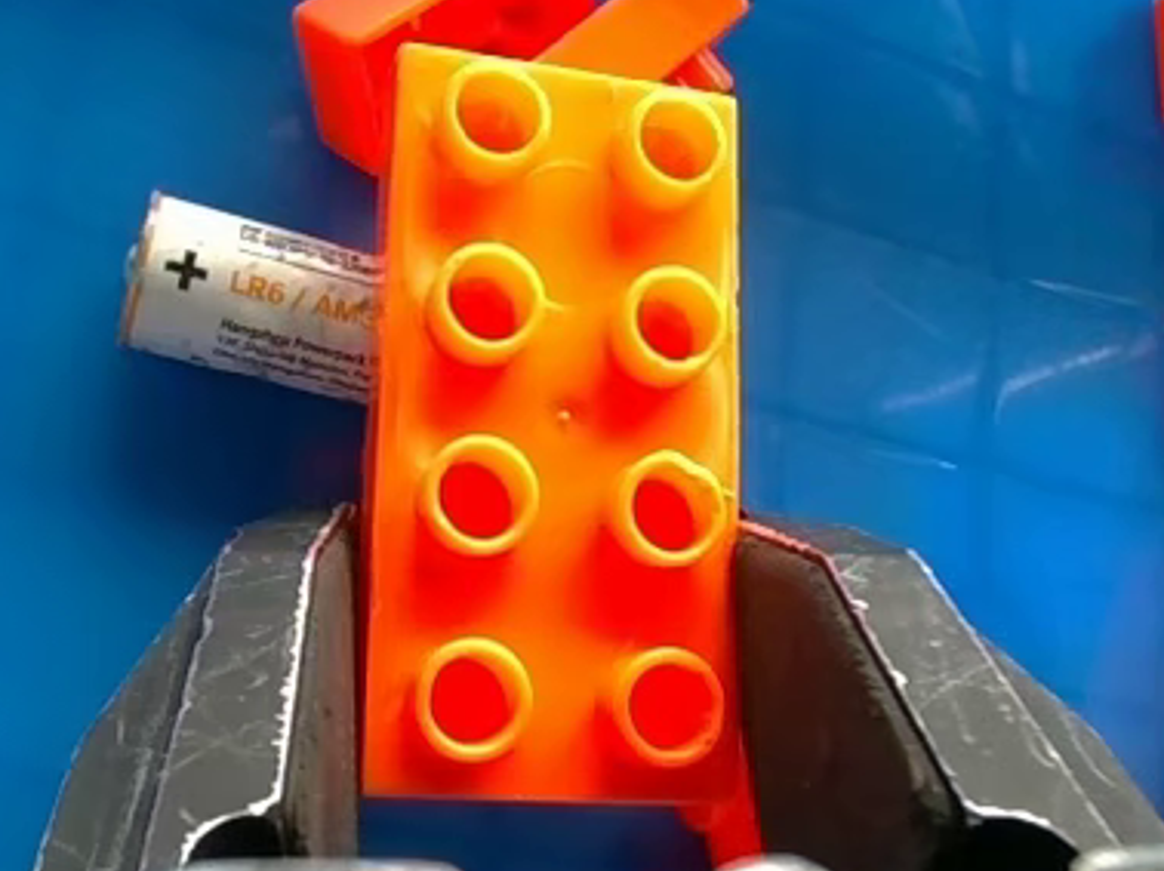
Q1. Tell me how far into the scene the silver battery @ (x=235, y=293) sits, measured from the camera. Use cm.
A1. 11 centimetres, roughly.

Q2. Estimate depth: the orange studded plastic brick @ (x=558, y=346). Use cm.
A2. The orange studded plastic brick @ (x=558, y=346) sits about 10 centimetres away.

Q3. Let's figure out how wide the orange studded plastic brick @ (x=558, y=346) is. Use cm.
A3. My estimate is 3 centimetres.

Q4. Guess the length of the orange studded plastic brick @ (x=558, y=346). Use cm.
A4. close to 6 centimetres

